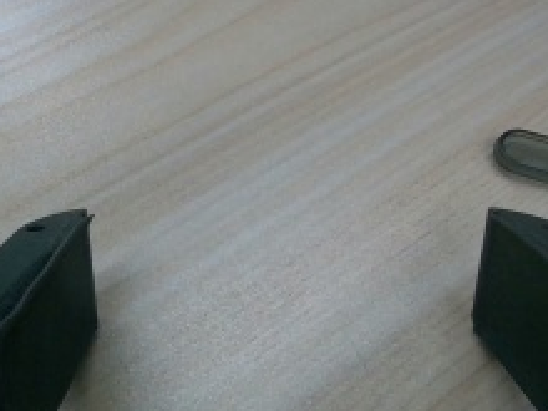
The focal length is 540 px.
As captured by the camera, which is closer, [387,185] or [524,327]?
[524,327]

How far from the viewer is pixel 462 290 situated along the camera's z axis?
11.1 centimetres

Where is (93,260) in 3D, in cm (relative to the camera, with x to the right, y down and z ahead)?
(-3.7, 1.1, 11.0)

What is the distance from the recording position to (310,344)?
104mm

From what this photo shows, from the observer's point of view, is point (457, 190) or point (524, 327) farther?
point (457, 190)

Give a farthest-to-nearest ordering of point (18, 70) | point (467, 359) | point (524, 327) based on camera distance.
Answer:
point (18, 70), point (467, 359), point (524, 327)

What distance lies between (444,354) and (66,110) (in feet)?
0.329

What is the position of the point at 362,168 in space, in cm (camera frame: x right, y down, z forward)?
(2.0, -0.9, 12.4)

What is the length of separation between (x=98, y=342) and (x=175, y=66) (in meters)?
0.072

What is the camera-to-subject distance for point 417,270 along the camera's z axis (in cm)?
11.3

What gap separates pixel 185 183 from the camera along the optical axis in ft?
0.394

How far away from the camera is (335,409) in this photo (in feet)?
0.323

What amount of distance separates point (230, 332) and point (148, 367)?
0.017 m

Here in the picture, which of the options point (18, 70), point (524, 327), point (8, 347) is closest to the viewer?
point (8, 347)

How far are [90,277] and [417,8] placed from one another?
115 mm

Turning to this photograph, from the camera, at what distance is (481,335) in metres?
0.105

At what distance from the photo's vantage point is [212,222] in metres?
0.116

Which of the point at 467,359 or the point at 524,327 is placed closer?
the point at 524,327

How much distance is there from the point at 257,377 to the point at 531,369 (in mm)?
46

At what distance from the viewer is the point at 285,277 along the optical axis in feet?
0.363

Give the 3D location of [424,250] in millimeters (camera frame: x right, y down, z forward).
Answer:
(31, 9, 115)

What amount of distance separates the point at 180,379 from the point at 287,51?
0.284 ft

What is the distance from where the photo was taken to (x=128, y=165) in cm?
12.1
